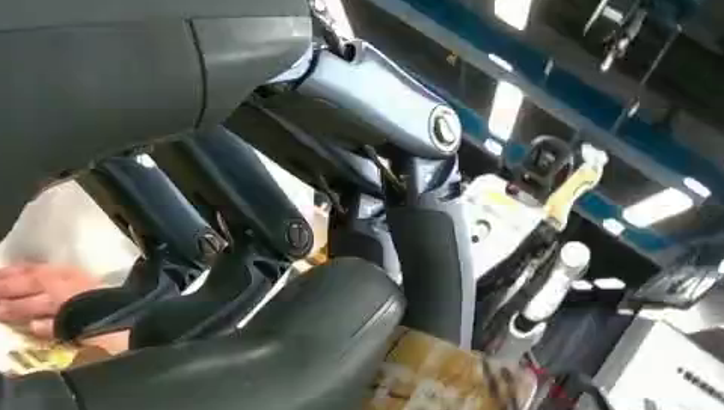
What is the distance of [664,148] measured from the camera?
393.2 centimetres

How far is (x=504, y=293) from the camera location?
6.752 ft

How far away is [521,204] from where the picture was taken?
206.6 centimetres

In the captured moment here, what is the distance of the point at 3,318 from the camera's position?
62.0 centimetres

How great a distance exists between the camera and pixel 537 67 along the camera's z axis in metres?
4.127

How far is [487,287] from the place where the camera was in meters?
2.084

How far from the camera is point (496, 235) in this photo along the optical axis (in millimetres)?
2063
